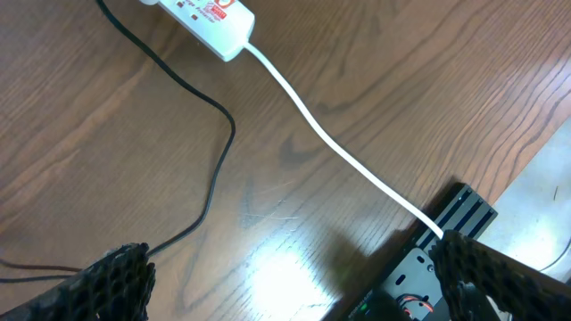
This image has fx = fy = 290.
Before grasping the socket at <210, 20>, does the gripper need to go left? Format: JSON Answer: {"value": true}
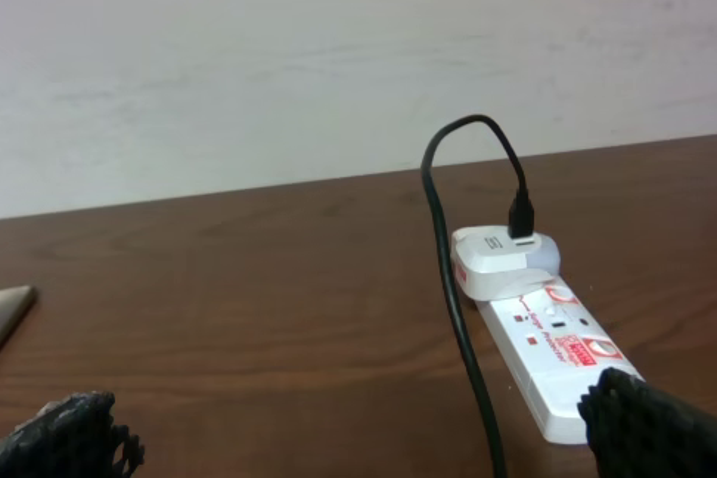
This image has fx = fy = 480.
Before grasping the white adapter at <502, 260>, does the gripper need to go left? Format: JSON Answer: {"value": false}
